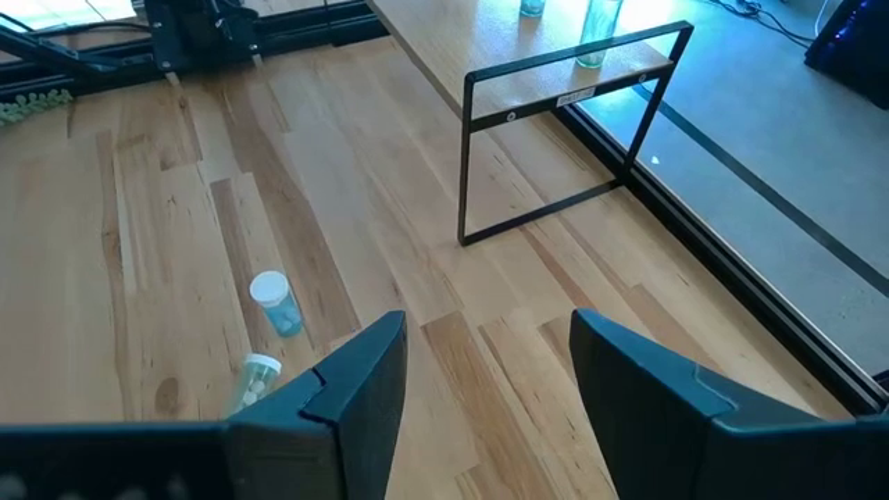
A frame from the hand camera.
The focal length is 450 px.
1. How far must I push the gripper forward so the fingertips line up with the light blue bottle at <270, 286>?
20 cm
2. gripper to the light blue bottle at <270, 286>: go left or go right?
left
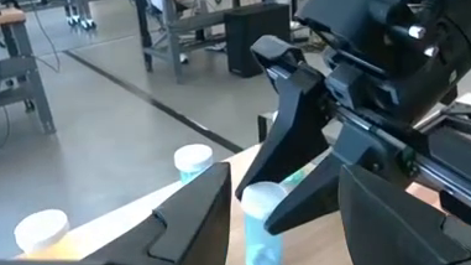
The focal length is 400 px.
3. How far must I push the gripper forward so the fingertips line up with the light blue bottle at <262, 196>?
11 cm
